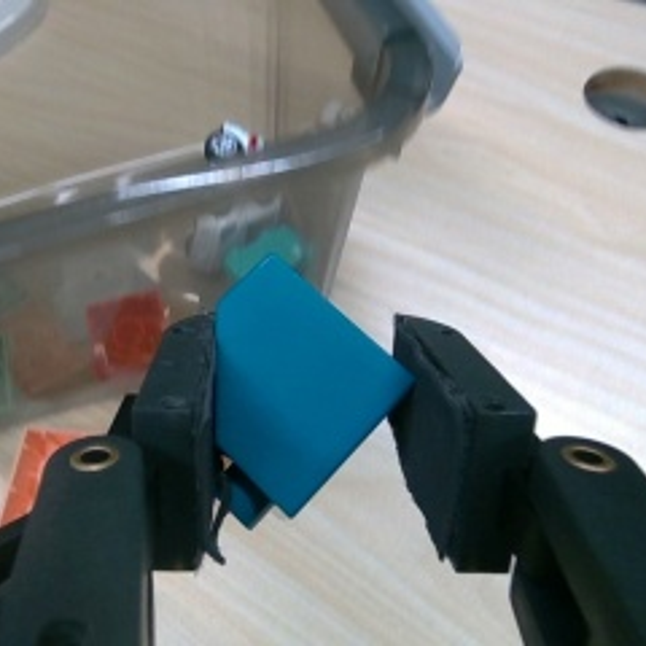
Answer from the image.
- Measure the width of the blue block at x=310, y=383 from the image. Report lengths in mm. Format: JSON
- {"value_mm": 29}
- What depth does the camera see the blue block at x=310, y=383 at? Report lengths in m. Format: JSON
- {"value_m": 0.091}
